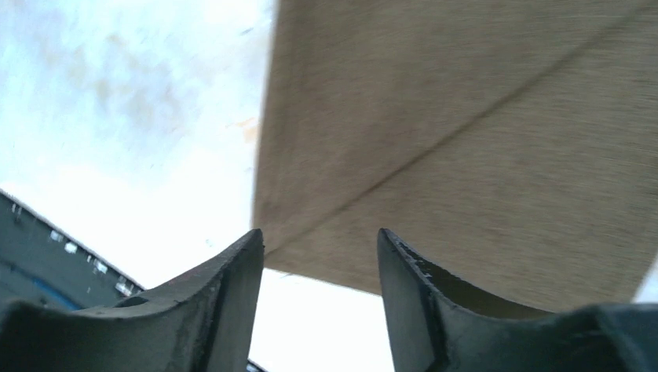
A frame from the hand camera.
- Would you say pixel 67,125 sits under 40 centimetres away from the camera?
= Yes
